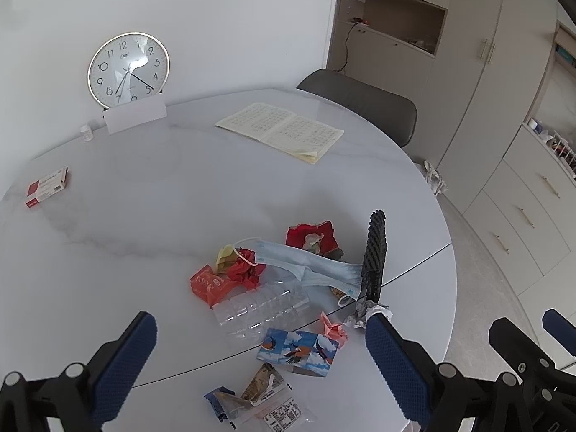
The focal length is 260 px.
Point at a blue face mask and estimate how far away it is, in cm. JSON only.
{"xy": [307, 263], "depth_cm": 37.0}
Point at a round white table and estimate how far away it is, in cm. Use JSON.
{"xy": [139, 226], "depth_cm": 44.8}
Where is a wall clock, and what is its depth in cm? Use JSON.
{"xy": [128, 70], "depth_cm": 55.2}
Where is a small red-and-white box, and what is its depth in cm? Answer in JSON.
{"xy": [47, 186], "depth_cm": 48.8}
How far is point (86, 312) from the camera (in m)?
0.34
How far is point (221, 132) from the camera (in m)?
0.63
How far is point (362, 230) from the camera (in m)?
0.46
